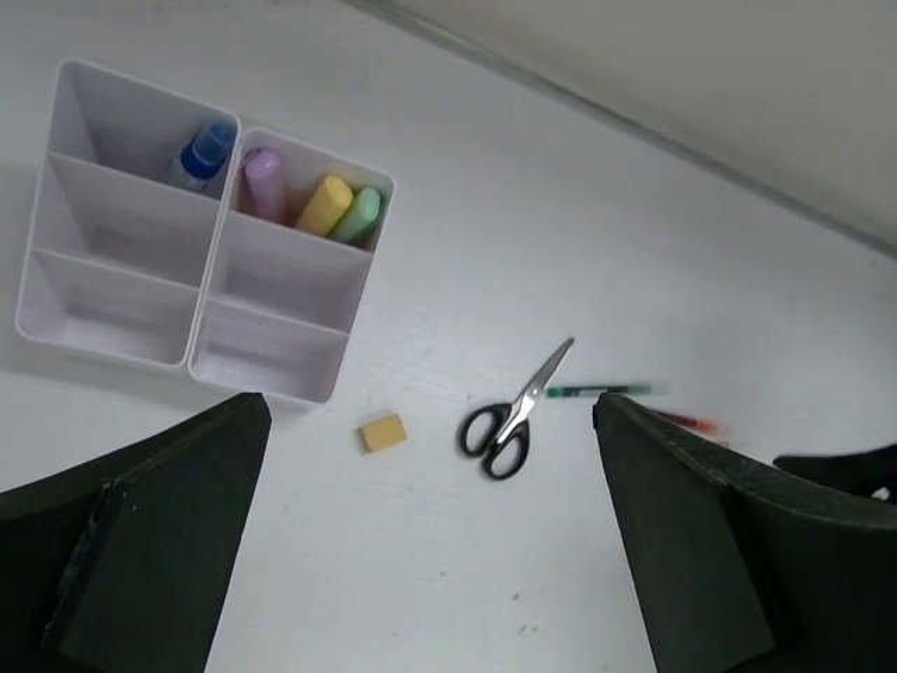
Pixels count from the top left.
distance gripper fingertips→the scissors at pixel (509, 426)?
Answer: 0.344 m
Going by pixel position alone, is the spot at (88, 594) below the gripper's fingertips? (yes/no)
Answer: yes
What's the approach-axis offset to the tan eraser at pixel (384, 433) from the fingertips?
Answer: 0.140 m
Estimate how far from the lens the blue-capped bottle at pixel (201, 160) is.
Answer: 0.333 m
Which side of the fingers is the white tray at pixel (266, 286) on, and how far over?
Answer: 0.138 m to the left
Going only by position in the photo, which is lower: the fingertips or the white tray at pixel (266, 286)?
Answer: the fingertips
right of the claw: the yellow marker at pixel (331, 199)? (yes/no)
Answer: no
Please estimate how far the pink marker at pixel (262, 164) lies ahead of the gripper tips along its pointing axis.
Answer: 0.215 m
